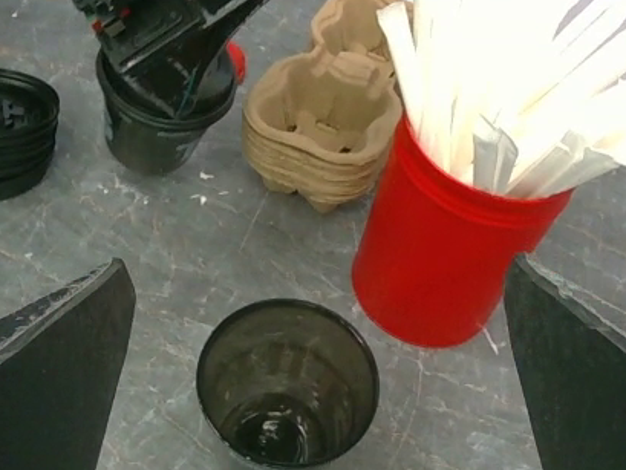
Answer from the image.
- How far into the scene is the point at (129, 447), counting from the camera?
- around 38.6 centimeters
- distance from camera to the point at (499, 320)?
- around 47.8 centimeters
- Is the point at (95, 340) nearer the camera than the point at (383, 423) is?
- yes
